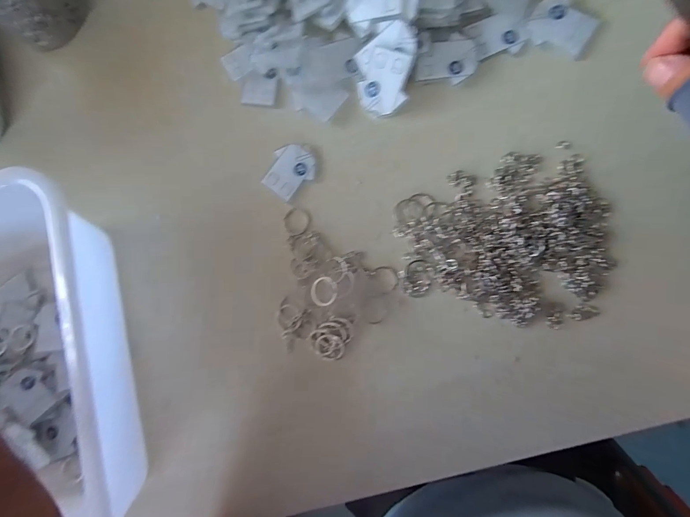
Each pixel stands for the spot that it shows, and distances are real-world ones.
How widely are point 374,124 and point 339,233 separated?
102 mm

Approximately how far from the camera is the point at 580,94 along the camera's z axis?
0.882 feet

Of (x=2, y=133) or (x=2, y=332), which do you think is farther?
(x=2, y=133)

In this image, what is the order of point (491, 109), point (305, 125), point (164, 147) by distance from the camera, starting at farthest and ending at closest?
point (164, 147)
point (305, 125)
point (491, 109)

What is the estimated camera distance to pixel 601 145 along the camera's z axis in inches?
10.34

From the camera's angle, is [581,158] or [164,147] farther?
[164,147]

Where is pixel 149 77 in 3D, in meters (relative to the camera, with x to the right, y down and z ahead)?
(-0.268, -0.248, 0.456)

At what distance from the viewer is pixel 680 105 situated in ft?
0.56

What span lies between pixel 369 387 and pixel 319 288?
0.315 feet

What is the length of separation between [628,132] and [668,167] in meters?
0.04

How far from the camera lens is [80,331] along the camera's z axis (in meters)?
0.25

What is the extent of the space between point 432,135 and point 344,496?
31.0cm

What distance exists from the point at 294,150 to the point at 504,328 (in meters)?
0.24

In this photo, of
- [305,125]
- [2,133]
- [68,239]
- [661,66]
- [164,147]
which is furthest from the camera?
[164,147]

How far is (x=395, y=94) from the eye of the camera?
288mm

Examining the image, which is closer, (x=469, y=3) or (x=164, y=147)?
(x=469, y=3)

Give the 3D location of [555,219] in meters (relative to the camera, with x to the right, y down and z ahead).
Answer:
(0.165, -0.030, 0.260)

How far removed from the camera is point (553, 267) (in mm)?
264

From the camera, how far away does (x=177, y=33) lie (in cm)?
45.4

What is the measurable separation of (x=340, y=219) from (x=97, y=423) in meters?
0.24

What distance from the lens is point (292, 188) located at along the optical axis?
312mm

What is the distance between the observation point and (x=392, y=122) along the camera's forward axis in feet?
0.97

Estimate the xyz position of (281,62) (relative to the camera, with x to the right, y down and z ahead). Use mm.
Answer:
(-60, -183, 311)
